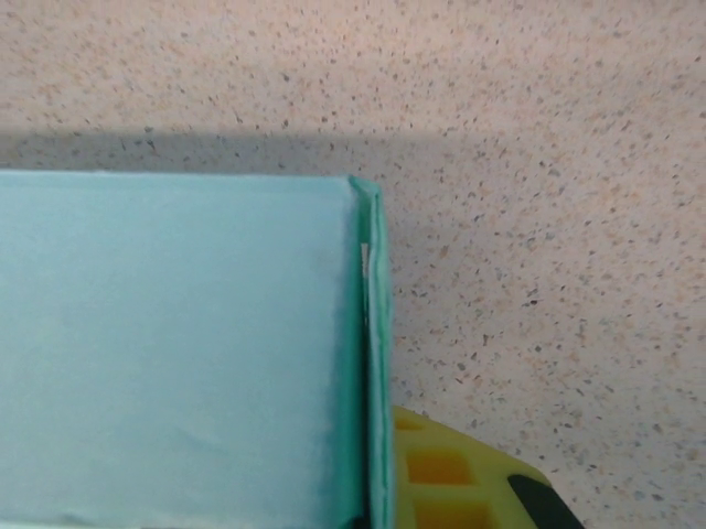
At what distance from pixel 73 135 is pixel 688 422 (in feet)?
1.02

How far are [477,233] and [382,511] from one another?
160mm

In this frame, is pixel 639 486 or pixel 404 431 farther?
pixel 639 486

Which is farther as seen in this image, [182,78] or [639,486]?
[182,78]

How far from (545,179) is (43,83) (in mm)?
275

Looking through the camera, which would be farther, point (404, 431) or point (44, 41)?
point (44, 41)

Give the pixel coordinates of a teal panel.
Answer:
(177, 353)

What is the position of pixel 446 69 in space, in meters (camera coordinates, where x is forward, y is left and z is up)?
(0.237, -0.051, 0.110)

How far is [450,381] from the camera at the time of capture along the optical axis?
174 millimetres

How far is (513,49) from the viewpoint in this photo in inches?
9.53

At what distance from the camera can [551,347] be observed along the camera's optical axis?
17.8cm

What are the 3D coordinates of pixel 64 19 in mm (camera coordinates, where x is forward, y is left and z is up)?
(258, 175, 151)

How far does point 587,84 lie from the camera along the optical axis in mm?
232

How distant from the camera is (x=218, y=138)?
22.2 cm

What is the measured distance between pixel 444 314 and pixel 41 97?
0.24 metres

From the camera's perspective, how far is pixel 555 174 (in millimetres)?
210

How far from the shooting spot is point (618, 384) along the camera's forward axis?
0.17 meters

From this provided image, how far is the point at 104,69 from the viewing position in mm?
242
